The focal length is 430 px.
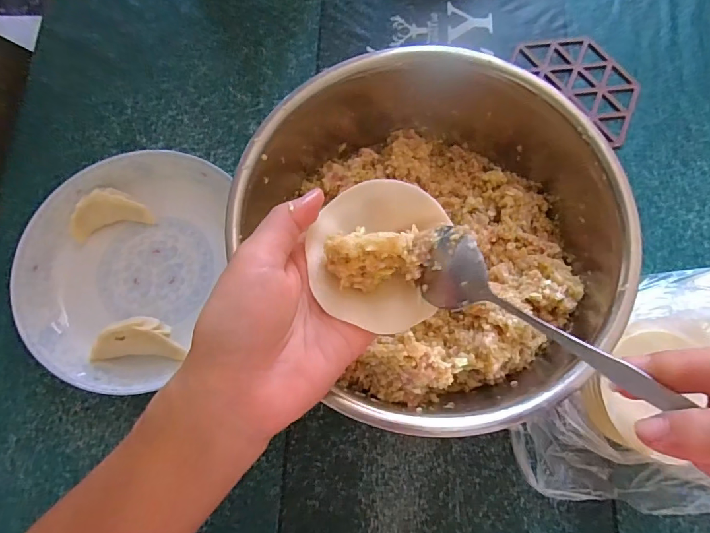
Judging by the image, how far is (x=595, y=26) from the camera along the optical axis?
443 mm

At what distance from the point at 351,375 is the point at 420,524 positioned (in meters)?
0.141

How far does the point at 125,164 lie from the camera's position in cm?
37.6

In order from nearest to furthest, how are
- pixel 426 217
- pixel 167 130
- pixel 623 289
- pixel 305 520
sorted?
1. pixel 426 217
2. pixel 623 289
3. pixel 305 520
4. pixel 167 130

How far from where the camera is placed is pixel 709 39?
1.435ft

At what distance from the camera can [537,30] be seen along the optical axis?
1.447 ft

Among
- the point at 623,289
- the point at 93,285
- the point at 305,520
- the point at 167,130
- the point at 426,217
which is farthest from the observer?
the point at 167,130

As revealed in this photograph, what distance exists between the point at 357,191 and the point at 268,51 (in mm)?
283

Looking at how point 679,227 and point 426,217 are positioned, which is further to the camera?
point 679,227

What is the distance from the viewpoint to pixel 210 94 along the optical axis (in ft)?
1.394

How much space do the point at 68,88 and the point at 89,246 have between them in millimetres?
181

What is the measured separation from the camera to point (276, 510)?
327 millimetres

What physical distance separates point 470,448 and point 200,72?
1.406 feet

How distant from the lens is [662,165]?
0.400 metres

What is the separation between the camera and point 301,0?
1.488 ft

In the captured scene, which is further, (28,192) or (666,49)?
(666,49)

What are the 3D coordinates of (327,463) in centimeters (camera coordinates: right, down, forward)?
(-2.1, 15.4, 33.5)

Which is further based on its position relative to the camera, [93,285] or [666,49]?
[666,49]

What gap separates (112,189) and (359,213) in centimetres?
24.9

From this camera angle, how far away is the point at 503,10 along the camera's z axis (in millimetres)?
451

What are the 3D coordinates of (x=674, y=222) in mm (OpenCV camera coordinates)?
(287, -39, 386)

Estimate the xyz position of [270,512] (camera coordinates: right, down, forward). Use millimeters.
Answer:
(-65, 187, 327)

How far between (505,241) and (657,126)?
0.752ft
